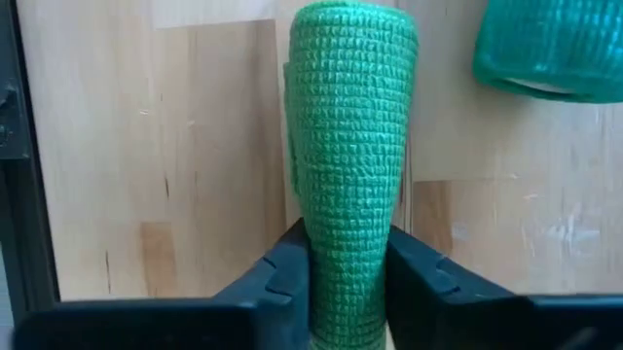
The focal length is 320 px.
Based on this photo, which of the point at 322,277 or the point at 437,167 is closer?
the point at 322,277

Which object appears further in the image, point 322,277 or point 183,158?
point 183,158

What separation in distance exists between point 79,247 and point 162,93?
7.1cm

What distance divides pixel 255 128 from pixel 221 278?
5.9 cm

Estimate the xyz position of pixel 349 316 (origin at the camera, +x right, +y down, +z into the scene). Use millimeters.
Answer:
(9, 37, 82)

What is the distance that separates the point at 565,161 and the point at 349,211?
79mm

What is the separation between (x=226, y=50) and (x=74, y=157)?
73 millimetres

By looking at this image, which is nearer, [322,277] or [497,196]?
[322,277]

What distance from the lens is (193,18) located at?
0.361 feet

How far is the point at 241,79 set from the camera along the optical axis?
0.111m

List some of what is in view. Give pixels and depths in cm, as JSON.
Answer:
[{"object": "green roll", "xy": [351, 146], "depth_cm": 7.7}]

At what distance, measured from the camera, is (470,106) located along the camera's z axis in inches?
4.11

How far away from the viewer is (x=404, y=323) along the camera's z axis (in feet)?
0.248

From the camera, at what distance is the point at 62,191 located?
122 mm

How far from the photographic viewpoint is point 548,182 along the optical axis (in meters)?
0.105

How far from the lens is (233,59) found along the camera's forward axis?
110 mm

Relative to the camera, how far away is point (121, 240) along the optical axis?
12.2cm

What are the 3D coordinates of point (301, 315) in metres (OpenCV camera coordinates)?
(-0.003, 0.031, 0.070)
